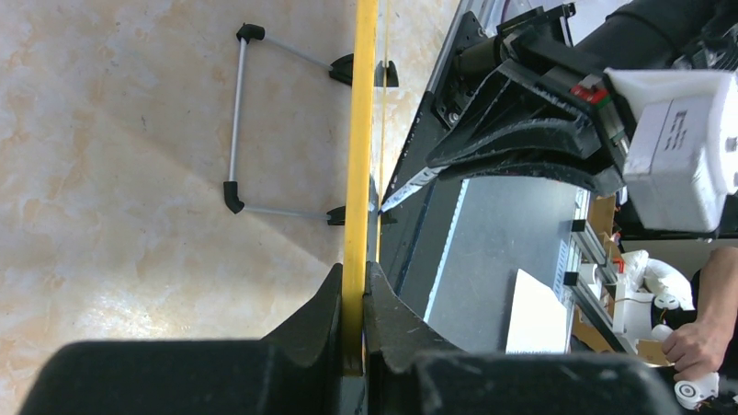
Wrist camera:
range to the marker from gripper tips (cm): 17
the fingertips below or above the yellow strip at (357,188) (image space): below
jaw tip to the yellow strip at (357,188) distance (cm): 4
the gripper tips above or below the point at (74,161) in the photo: below
